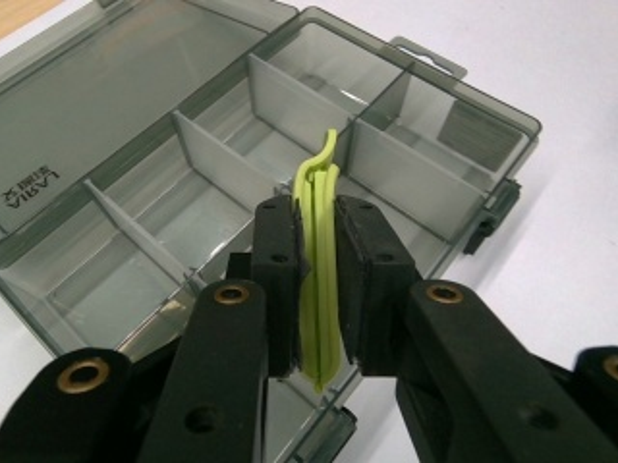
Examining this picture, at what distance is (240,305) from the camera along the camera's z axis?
0.07m

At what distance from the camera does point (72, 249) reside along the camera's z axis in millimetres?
191

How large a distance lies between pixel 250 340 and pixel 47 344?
0.11 m

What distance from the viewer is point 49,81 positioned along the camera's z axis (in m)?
0.24

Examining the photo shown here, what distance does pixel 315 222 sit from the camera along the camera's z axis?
95mm

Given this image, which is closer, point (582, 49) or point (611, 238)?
point (611, 238)

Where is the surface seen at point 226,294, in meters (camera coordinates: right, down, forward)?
(-0.014, 0.011, 0.072)

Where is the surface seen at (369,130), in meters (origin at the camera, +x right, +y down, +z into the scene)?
(0.026, -0.043, 0.180)

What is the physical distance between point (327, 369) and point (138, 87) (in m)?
0.21

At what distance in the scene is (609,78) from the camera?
25.7 cm

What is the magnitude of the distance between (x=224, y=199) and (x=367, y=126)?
77mm

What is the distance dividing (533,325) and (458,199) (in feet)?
0.21

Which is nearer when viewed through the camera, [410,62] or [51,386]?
[51,386]

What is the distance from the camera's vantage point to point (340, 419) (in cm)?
13.4

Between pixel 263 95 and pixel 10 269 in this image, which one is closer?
pixel 10 269

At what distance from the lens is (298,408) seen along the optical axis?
0.17 metres

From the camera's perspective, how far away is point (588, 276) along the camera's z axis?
196mm

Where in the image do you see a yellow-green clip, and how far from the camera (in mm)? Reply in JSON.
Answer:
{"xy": [317, 261], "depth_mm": 93}
